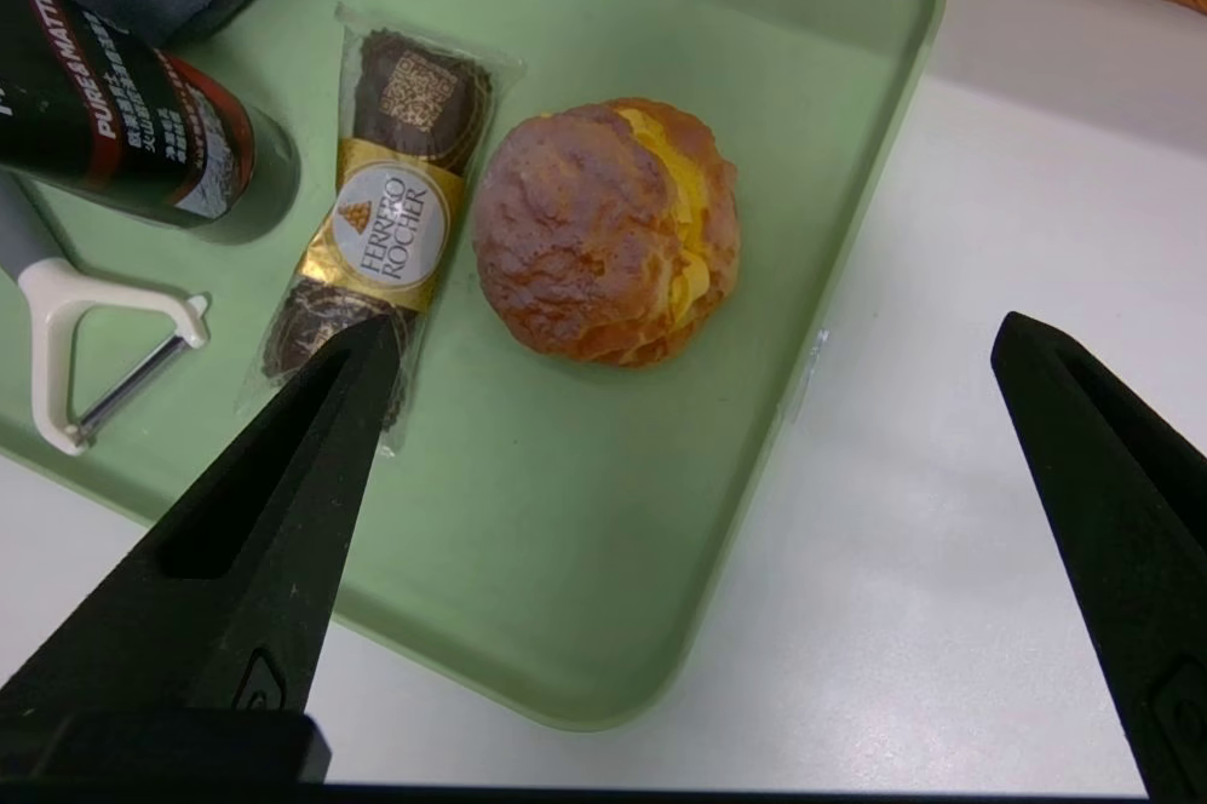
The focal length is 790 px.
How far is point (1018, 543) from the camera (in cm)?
22.8
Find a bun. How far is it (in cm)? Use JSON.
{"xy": [595, 234], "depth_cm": 19.2}
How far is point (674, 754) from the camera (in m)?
0.238
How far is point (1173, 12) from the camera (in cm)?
23.4
